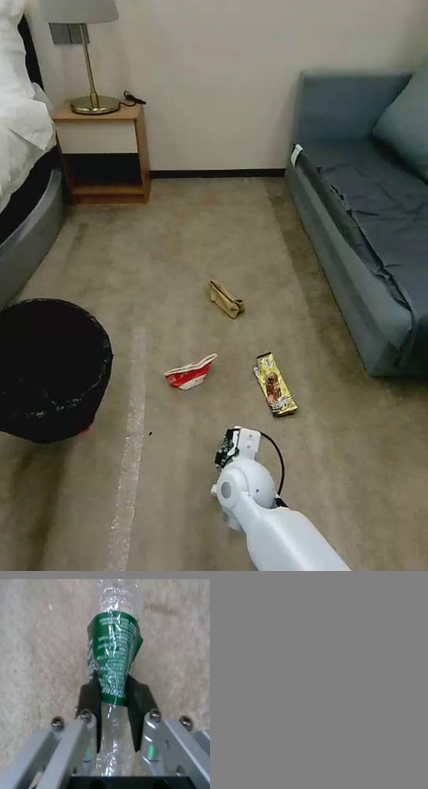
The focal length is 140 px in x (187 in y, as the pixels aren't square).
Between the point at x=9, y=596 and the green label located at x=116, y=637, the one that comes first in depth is the green label located at x=116, y=637.
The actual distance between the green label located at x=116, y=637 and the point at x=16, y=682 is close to 6.5 inches.
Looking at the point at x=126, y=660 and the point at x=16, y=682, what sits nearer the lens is the point at x=126, y=660.
